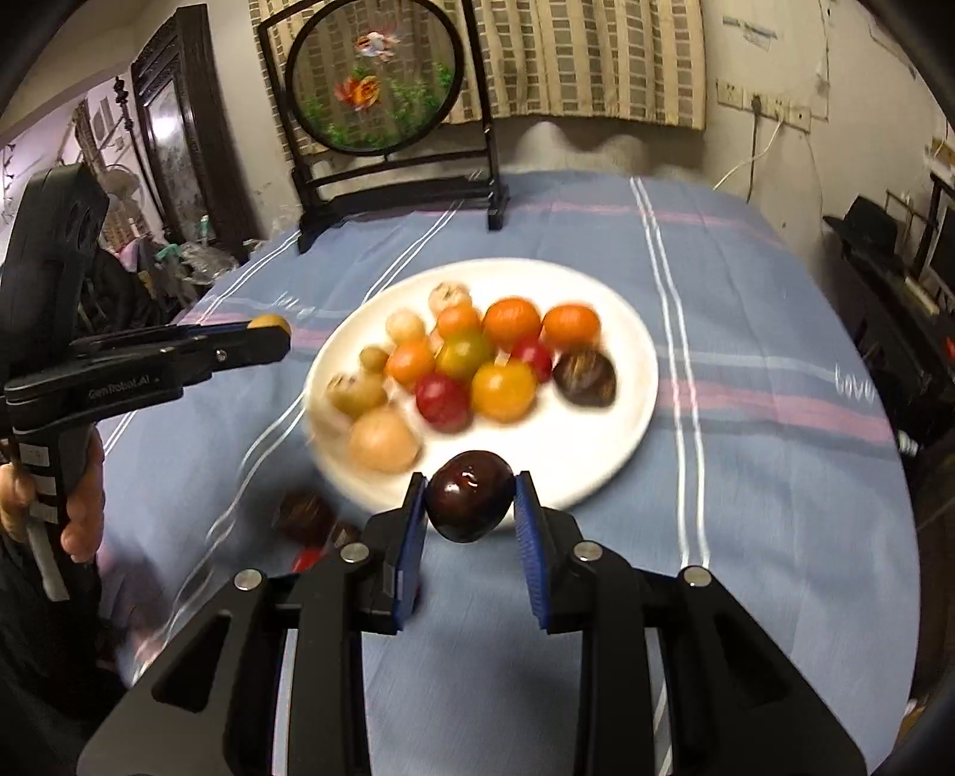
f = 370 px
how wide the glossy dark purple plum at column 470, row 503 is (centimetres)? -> 3.0 cm
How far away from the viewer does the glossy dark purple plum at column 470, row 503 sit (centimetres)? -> 10.5 cm
